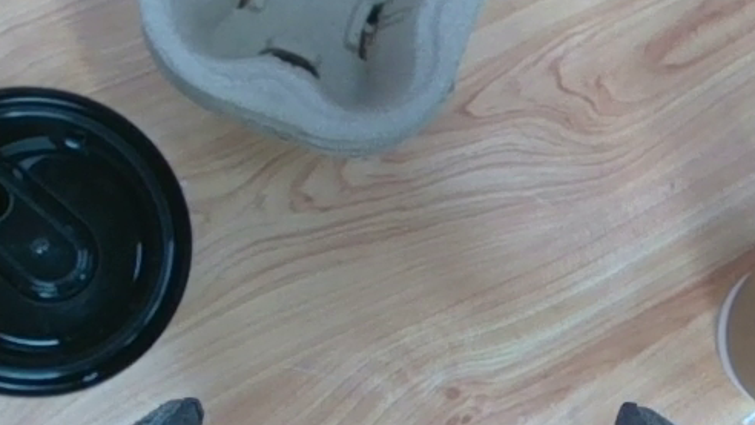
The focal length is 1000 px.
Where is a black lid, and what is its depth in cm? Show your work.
Pixel: (25, 209)
Edge pixels: (27, 89), (27, 395)
Size in the image = 395 - 89 = 306 px
True size ≈ 8.8 cm
Distance from the camera = focal length * true size / size in the image = 1000 * 8.8 / 306 = 28.8 cm
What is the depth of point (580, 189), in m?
0.40
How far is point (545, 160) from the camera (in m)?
0.40
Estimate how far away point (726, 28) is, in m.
0.41
